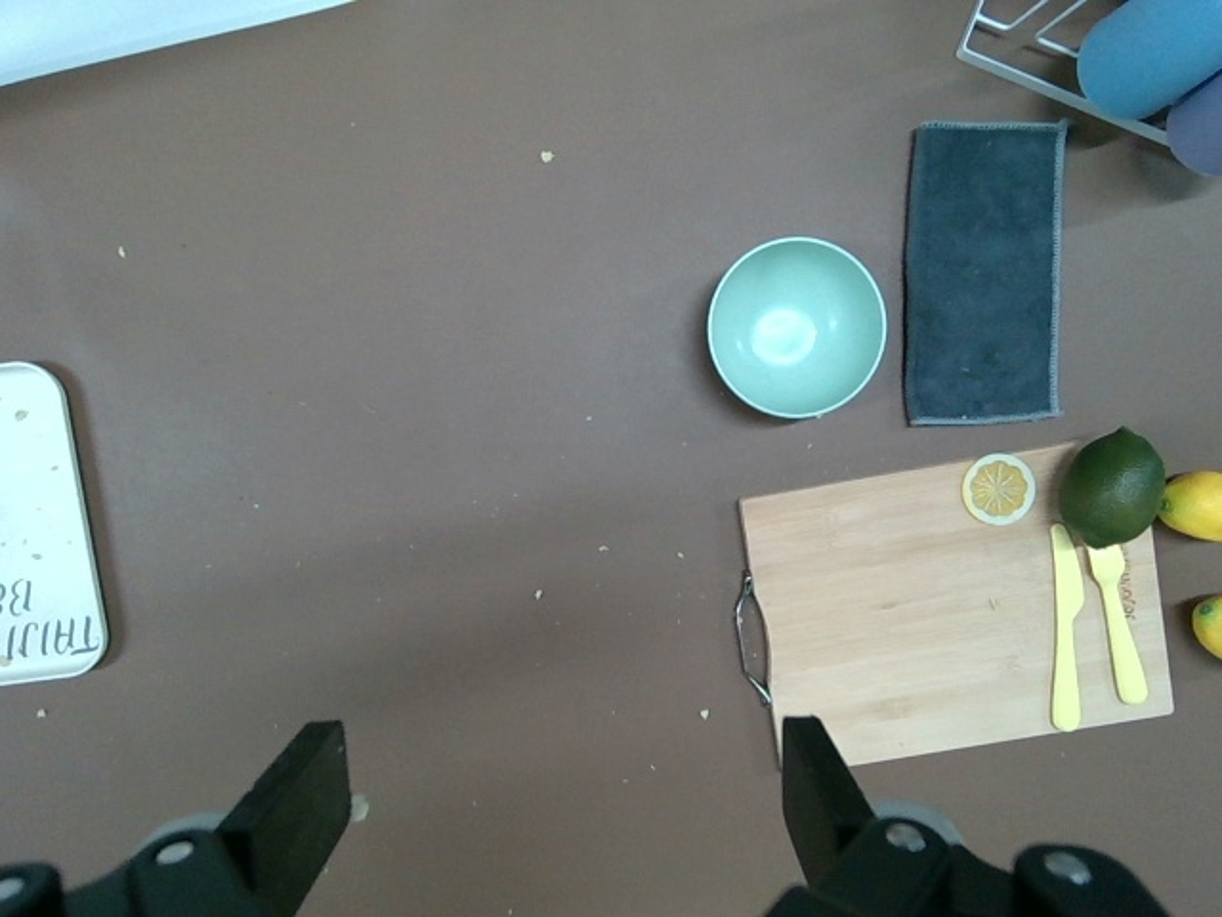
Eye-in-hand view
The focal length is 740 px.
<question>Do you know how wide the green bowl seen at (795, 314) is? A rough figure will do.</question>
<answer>roughly 5 in</answer>
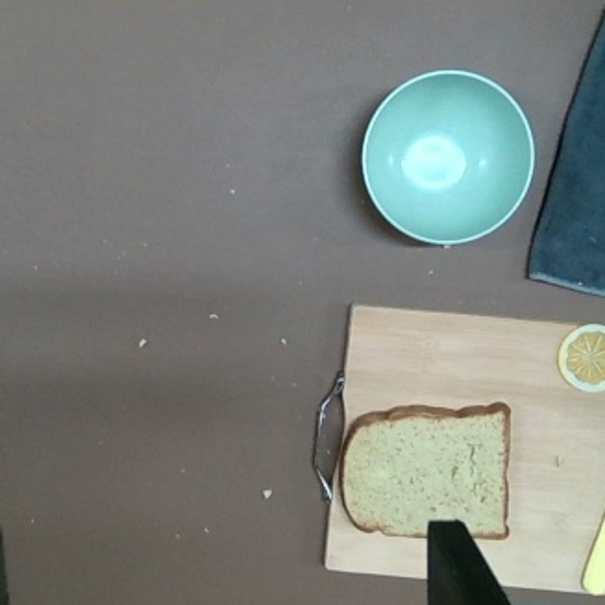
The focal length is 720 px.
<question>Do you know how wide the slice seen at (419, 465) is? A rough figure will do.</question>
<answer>roughly 6 in</answer>
